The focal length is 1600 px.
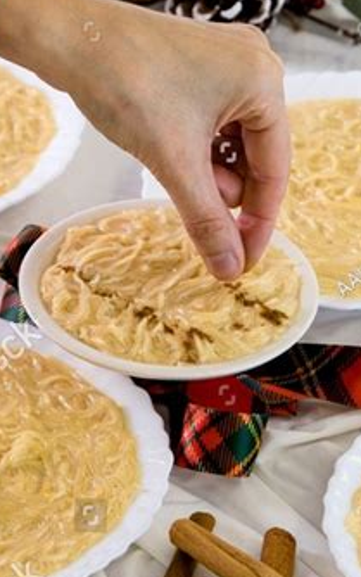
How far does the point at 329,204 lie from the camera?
2.57 meters

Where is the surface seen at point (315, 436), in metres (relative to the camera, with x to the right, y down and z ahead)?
(0.18, 0.20, 2.19)

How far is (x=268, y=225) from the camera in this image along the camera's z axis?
6.91 feet

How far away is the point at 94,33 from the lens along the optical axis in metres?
1.91

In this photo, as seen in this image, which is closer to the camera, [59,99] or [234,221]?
[234,221]

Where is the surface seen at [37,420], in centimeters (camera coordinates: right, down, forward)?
(-19, 17, 212)

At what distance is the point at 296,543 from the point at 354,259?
56 centimetres

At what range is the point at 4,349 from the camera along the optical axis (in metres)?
2.23

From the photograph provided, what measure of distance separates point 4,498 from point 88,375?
24 centimetres

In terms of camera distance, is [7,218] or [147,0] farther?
[147,0]

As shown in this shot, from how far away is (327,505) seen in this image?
2.00 meters

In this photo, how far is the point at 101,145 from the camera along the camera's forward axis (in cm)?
277

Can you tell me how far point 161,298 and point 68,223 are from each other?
21cm

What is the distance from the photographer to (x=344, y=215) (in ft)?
8.40

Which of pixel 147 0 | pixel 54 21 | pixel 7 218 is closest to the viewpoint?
pixel 54 21

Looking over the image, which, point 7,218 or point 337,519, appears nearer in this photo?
point 337,519

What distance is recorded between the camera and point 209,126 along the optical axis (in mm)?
1935

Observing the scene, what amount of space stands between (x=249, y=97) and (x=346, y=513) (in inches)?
20.8

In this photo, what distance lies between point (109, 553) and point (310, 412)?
44 cm

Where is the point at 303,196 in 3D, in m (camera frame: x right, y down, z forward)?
(0.20, -0.15, 2.59)

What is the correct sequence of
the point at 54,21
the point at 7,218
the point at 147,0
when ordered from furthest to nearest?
1. the point at 147,0
2. the point at 7,218
3. the point at 54,21

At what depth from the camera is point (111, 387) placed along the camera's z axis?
2.16 m

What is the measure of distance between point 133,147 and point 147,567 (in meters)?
0.52
